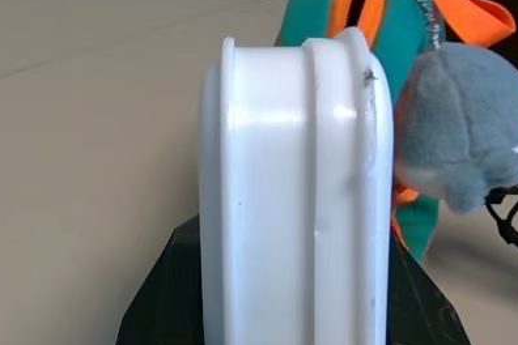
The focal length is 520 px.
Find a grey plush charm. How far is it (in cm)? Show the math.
Pixel: (467, 113)
Opposite edges: (441, 197), (494, 54)
Apparent span = sqrt((494 - 441)^2 + (197 - 54)^2) = 153 px
Real span ≈ 8.1 cm
Depth = focal length * real span / apparent span = 520 * 8.1 / 153 = 27.5 cm
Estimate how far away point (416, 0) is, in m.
0.25
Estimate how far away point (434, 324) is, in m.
0.08
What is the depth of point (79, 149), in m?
0.46
